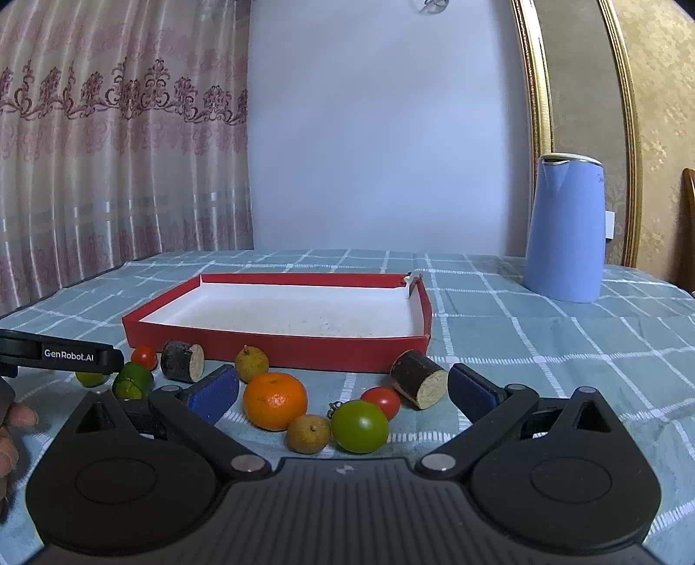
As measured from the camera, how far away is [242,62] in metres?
1.24

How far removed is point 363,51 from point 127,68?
36.68 inches

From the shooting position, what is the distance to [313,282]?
0.45m

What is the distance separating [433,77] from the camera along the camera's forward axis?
0.98m

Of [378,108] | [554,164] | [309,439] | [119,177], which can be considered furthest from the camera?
[378,108]

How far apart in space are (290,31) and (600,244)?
1485mm

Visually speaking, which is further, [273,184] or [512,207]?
[273,184]

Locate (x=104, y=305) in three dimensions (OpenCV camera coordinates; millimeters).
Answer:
(-392, 26, 426)

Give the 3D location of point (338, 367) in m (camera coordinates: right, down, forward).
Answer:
(-0.004, 0.065, 0.268)

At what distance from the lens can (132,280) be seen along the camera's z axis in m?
0.57

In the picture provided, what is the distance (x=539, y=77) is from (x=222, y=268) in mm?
1072

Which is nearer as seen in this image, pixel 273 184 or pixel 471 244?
pixel 471 244

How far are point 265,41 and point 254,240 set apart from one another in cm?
100.4

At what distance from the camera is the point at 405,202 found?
117.0 cm

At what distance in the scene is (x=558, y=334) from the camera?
12.35 inches

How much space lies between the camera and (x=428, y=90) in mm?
1004

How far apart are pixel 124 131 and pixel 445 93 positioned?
118.6 cm

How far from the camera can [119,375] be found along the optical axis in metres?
0.21

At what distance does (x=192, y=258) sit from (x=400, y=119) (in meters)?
0.88

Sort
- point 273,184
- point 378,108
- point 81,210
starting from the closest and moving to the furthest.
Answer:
point 81,210 → point 378,108 → point 273,184

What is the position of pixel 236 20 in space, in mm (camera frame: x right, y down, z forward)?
(-541, -1351, 1147)

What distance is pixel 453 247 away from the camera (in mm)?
1136

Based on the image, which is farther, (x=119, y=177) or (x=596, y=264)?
(x=119, y=177)
